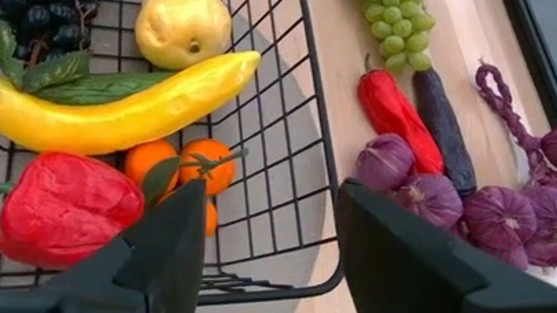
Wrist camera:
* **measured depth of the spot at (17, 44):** 10.6 inches
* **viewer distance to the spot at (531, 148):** 19.5 inches
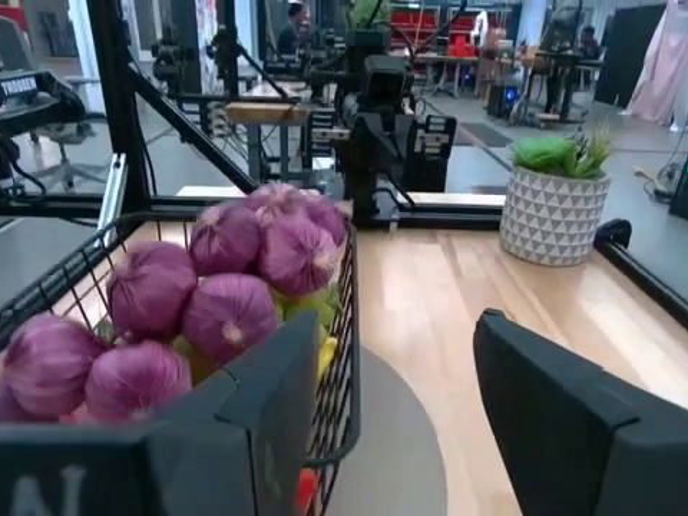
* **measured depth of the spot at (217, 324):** 9.5 inches
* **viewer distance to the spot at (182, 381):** 9.0 inches
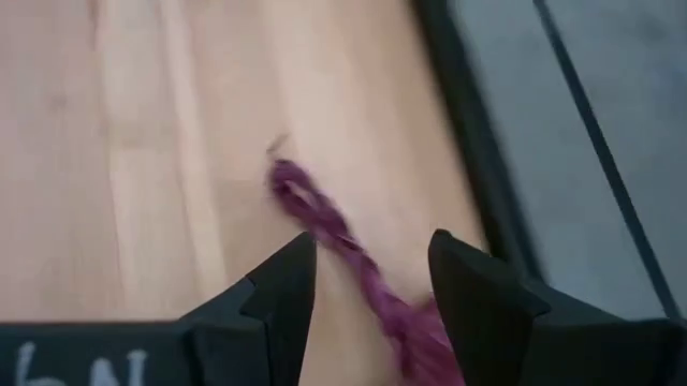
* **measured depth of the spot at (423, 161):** 8.5 inches
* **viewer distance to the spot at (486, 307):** 2.9 inches
